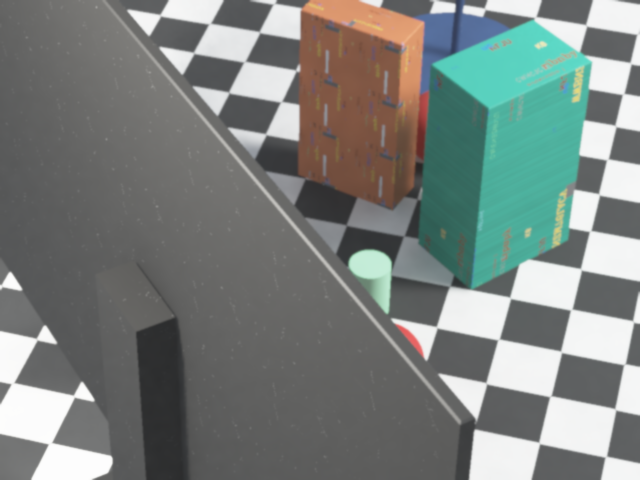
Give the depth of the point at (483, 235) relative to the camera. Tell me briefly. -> The camera is 1.46 metres from the point at (483, 235).
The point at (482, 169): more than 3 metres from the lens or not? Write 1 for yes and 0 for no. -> 0
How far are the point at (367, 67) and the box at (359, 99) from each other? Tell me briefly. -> approx 0.04 metres
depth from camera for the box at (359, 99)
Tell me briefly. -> I'd estimate 1.51 metres.
